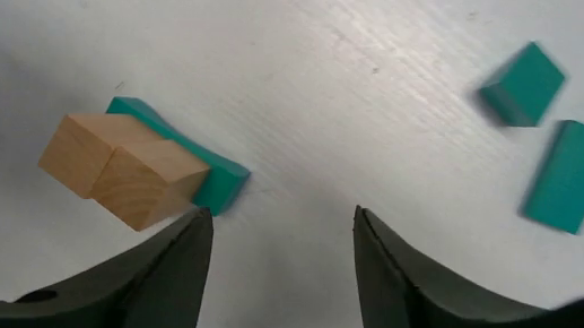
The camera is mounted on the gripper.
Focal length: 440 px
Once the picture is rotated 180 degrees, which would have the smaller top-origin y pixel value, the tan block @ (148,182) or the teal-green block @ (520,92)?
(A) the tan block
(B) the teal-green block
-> A
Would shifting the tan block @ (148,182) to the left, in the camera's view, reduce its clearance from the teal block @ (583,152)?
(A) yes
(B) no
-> B
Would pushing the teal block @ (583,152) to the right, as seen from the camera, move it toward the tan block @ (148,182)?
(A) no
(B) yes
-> A
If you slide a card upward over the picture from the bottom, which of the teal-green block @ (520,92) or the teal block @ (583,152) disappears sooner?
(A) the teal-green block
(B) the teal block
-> B
